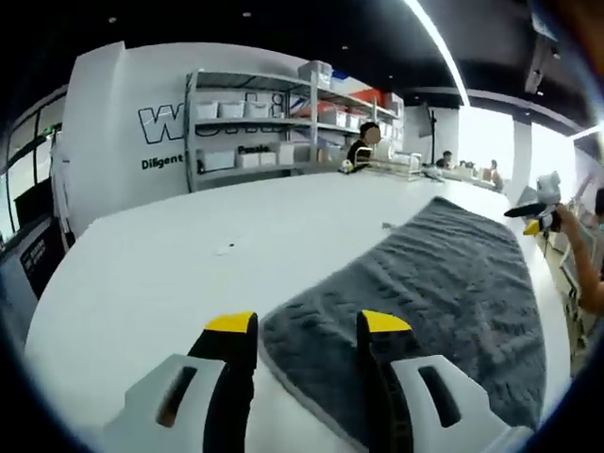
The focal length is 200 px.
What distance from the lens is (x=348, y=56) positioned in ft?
8.56

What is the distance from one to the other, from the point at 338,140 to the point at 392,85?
2.49m

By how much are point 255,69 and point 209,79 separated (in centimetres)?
95.1

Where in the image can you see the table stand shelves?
(255,123)

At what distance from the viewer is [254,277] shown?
254 mm

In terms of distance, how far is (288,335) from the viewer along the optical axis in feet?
0.52

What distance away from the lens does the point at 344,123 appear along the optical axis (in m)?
2.83

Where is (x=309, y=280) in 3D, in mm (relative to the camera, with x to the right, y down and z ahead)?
(4, 71, 249)

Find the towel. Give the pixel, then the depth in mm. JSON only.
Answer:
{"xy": [435, 284], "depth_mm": 217}

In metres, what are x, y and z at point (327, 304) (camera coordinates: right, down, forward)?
(0.024, 0.084, 0.200)

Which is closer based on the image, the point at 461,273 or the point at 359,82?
the point at 461,273

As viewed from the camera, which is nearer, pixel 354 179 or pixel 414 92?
pixel 354 179

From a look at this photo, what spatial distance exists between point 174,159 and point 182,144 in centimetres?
20.8

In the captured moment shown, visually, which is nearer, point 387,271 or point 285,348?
point 285,348

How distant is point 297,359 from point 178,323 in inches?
5.26

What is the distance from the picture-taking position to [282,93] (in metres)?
2.58

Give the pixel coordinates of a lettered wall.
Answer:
[124,142]

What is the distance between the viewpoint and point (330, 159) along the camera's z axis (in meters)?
2.94

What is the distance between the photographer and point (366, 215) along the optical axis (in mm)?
484

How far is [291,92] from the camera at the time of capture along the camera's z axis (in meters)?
2.62
